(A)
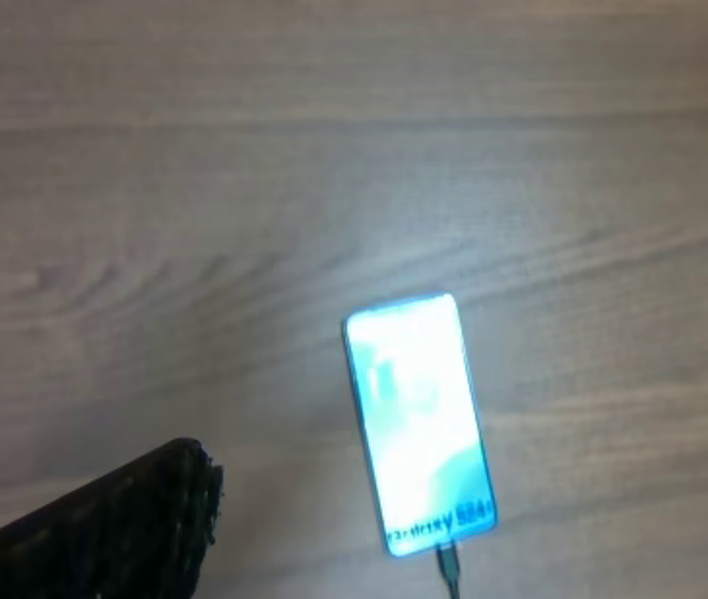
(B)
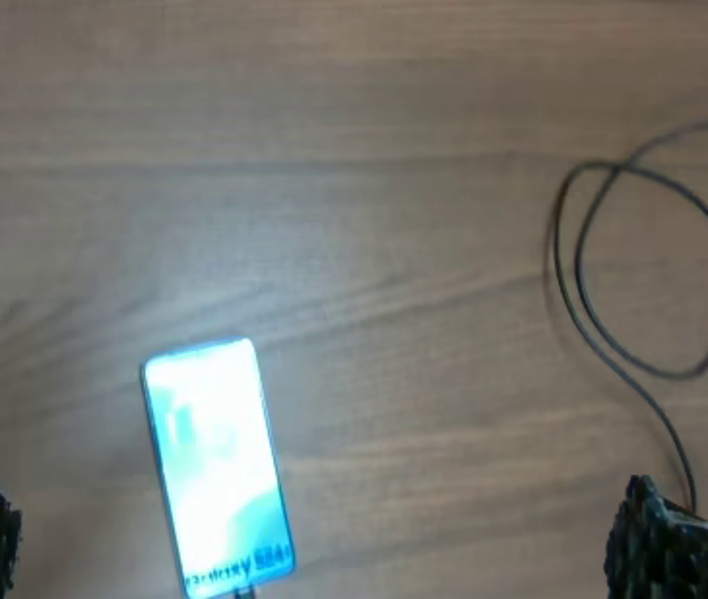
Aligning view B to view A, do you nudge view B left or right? Right.
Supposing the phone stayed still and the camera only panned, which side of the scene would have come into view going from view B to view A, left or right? Left.
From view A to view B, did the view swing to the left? No.
